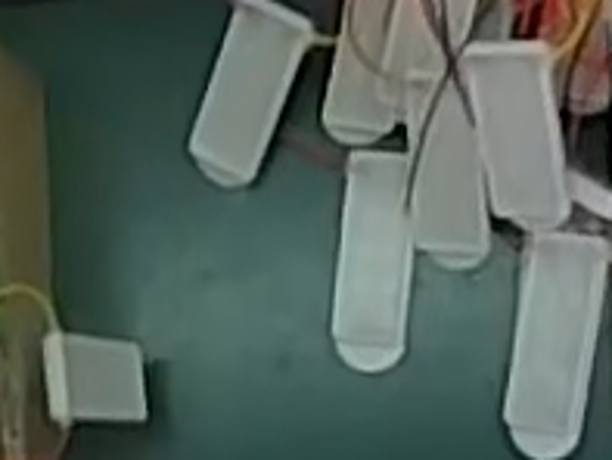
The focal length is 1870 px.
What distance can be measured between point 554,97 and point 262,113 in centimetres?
8.0

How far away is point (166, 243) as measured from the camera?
52.4 centimetres

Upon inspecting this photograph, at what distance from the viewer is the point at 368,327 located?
1.637ft

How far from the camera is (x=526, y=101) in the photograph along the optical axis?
1.514 ft

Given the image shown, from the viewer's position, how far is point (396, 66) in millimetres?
484

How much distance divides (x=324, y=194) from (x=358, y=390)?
5.3cm

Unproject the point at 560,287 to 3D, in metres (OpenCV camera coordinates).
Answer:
(0.065, 0.015, 0.487)

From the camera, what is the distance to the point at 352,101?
511mm

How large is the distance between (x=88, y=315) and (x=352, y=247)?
3.58 inches

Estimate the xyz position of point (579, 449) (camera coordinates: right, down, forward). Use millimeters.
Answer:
(71, 57, 491)

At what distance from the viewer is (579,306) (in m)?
0.486

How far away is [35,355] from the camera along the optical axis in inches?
17.08

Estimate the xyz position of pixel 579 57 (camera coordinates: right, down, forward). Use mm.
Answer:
(66, -42, 458)

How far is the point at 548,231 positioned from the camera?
1.593ft

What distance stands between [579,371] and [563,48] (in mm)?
85

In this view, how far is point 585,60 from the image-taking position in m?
0.462

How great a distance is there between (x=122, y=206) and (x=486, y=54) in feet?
0.422

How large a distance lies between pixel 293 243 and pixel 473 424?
6.8 cm
